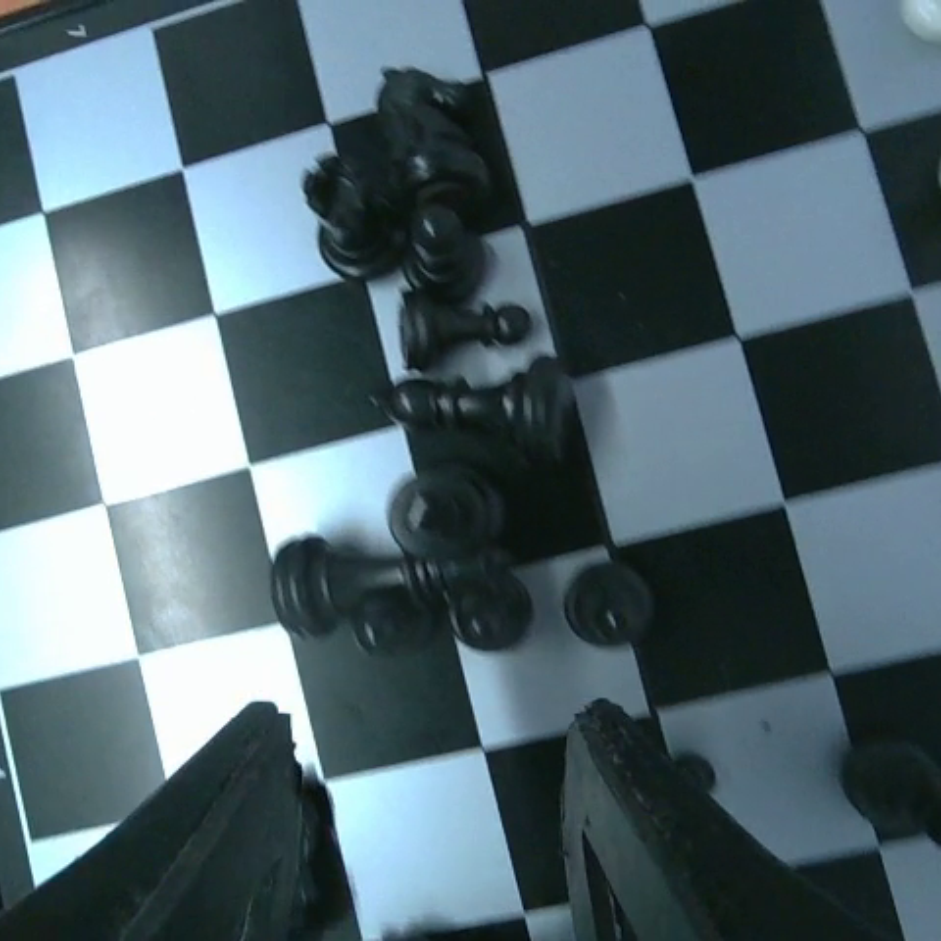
<question>Along the hand's own axes, what displacement gets it to the board at pixel x=130, y=371?</question>
<answer>left by 0.061 meters / up by 0.022 meters / forward by 0.077 meters</answer>
<question>Along the hand's own axes, what displacement gets it to the black pawn at pixel x=444, y=265?</question>
<answer>right by 0.002 meters / up by 0.045 meters / forward by 0.069 meters</answer>
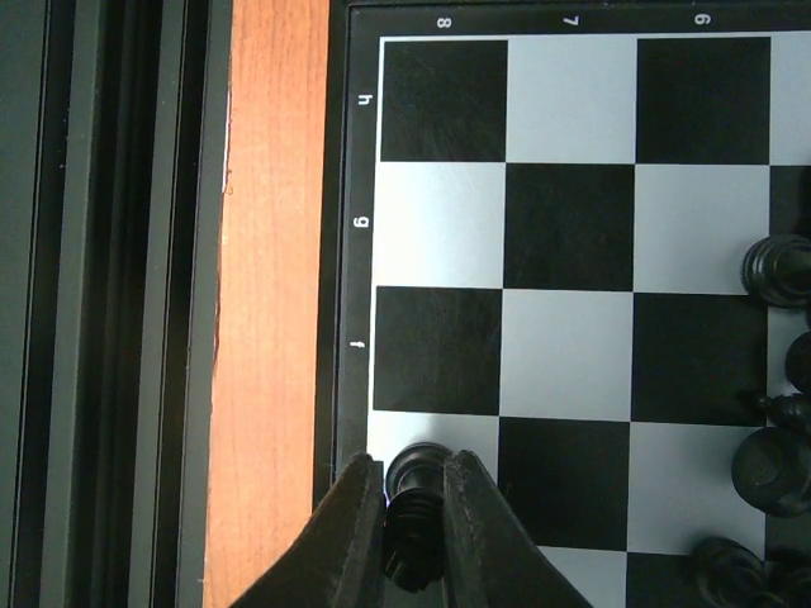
<question>Along the hand's own axes, what displacement gets it to the board at pixel x=564, y=174?</question>
<answer>right by 0.037 meters / up by 0.047 meters / forward by 0.054 meters</answer>
<question>Along the hand's own axes, what displacement gets it to the black pawn at pixel x=776, y=271?</question>
<answer>right by 0.081 meters / up by 0.031 meters / forward by 0.032 meters</answer>
